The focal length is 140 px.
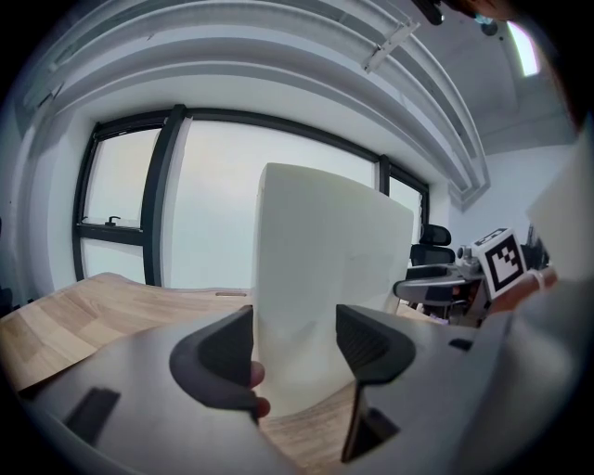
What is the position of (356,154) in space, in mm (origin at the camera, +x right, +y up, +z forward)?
(530, 715, 1060)

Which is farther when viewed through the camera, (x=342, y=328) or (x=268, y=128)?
(x=268, y=128)

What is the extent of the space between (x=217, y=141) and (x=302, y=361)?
1134 millimetres

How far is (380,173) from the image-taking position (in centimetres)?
109.4

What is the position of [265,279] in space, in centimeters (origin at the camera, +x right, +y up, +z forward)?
(-2.1, -3.1, 9.8)

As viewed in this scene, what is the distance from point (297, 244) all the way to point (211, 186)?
0.927 m

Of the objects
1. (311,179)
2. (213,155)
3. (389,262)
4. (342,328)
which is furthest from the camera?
(213,155)

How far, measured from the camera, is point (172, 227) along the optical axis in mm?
729

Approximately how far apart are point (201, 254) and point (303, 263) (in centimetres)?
92.6

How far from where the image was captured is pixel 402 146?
0.856 metres

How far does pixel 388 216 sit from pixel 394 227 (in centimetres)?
1.7

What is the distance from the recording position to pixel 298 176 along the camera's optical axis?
0.320 ft

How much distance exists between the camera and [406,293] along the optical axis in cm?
15.3

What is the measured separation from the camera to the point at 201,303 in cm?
39.8

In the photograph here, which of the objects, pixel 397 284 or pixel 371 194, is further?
pixel 397 284

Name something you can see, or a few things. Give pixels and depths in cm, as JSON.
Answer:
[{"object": "slab", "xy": [325, 270], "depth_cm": 10.6}]

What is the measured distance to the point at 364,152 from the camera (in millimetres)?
1036

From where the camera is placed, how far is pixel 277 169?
0.312 ft
